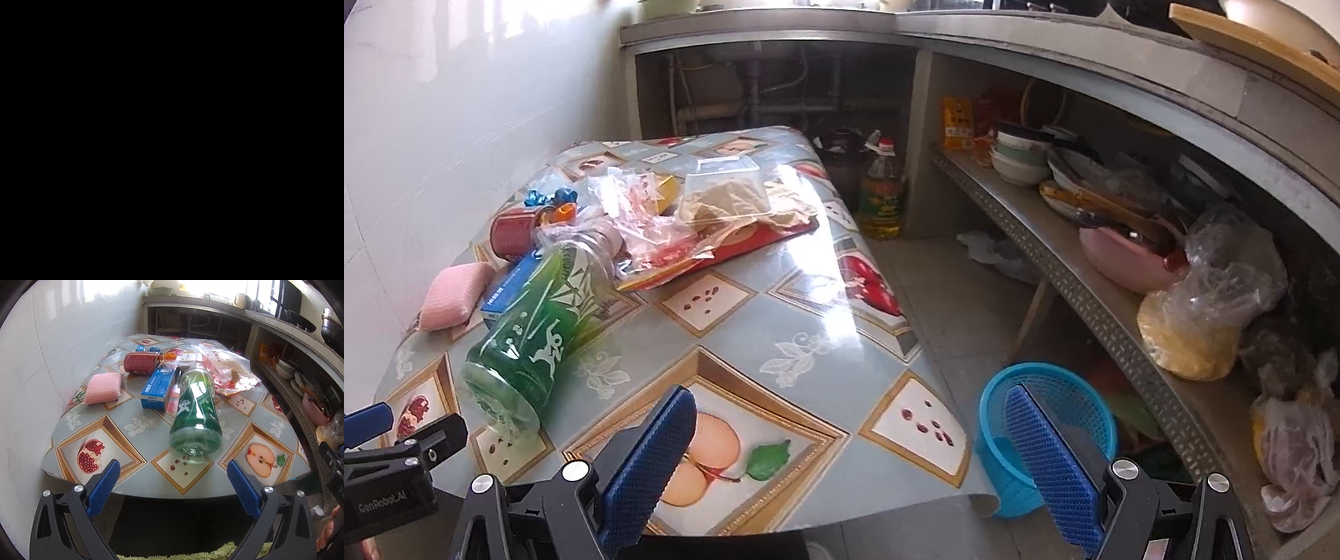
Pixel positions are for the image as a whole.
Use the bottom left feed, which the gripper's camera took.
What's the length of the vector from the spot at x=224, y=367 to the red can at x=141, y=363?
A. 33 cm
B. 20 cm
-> B.
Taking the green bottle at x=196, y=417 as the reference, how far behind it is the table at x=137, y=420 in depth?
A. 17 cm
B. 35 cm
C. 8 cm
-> C.
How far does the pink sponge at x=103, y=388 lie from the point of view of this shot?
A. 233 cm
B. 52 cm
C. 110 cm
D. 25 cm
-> D.
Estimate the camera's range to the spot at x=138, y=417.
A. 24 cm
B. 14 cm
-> A.
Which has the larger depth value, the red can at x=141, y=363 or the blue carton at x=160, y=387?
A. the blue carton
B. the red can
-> B.
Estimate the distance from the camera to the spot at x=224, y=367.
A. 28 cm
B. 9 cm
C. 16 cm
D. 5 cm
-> A.
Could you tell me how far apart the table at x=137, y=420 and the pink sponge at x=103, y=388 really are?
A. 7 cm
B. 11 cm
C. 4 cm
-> B.
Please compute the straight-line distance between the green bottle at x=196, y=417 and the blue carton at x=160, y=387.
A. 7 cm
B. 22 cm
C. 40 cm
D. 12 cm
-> D.
